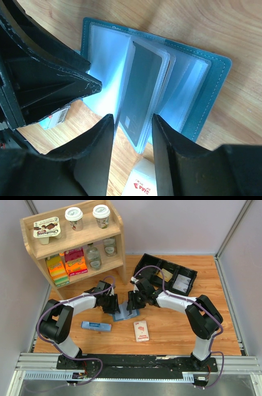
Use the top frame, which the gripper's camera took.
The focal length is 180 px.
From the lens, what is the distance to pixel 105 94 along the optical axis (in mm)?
206

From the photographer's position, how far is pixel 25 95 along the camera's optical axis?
135 mm

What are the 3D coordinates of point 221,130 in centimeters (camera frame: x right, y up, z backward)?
(8.4, -3.0, -16.1)

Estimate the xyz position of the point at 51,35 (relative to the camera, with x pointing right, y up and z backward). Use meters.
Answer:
(-0.076, 0.060, -0.166)

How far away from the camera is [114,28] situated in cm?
18.0

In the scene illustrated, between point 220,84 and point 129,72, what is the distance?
0.076 metres

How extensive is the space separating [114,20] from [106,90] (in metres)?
0.076

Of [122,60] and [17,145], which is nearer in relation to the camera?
[122,60]

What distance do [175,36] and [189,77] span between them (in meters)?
0.040

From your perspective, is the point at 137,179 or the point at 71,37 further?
the point at 71,37

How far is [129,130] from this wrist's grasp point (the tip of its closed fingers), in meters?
0.018

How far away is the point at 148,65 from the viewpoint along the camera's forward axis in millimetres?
136

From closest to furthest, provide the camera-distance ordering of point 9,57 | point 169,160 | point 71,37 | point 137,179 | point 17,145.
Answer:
point 169,160
point 9,57
point 137,179
point 71,37
point 17,145

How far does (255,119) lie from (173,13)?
11.5cm

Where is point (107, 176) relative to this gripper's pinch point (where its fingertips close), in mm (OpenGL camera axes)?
(-10, -35, 34)

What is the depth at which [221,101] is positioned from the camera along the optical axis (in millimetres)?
154

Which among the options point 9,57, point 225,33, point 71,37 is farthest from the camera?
point 71,37

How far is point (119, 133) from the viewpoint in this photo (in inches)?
8.88

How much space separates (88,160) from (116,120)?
91 mm

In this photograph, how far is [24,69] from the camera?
0.402 feet

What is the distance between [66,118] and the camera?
270 millimetres

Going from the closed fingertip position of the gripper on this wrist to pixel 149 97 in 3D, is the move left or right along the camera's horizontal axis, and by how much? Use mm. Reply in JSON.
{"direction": "right", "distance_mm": 20}

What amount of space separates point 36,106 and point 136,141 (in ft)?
0.306

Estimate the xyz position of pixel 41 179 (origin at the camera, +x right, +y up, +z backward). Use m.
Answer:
(-0.021, -0.019, -0.042)

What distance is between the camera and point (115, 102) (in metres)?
0.199

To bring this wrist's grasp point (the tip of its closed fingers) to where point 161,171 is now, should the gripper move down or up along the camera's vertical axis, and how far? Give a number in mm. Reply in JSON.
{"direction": "down", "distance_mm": 20}
